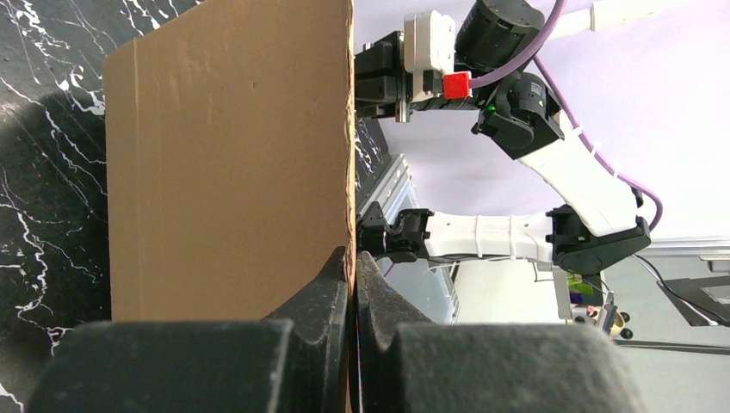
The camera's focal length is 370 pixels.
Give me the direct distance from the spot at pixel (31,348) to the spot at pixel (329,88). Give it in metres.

0.323

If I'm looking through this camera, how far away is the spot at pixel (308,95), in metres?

0.181

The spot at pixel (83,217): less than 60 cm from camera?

Yes.

